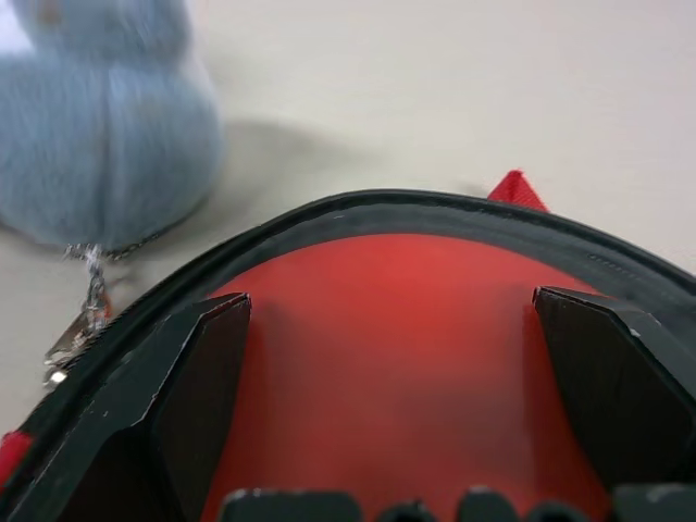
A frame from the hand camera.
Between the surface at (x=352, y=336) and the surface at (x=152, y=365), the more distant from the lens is the surface at (x=352, y=336).
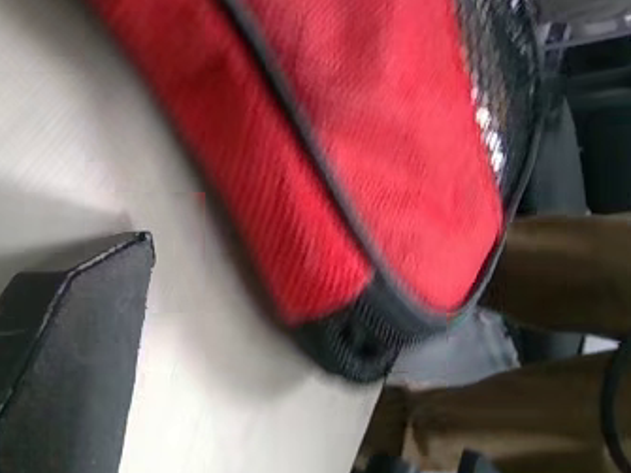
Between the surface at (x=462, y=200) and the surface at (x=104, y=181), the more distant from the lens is the surface at (x=462, y=200).
